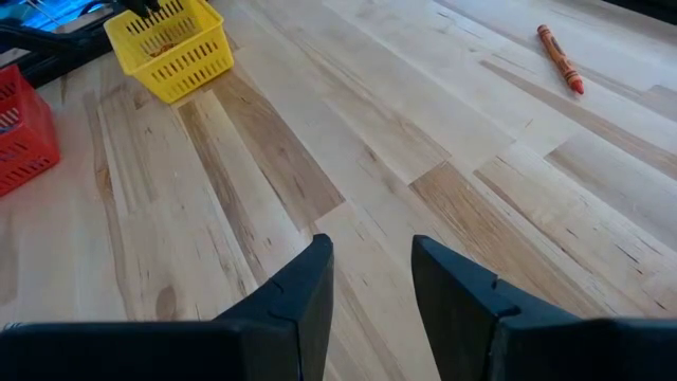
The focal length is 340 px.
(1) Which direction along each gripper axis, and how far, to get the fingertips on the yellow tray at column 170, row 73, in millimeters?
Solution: 197 millimeters left, 45 millimeters up, 287 millimeters forward
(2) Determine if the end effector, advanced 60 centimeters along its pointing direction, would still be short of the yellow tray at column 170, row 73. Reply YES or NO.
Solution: NO
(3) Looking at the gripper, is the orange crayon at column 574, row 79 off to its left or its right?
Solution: right
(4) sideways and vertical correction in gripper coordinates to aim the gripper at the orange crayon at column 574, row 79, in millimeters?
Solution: 175 millimeters right, 43 millimeters up
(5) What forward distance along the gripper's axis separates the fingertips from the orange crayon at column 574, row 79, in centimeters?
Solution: 19.5 centimeters
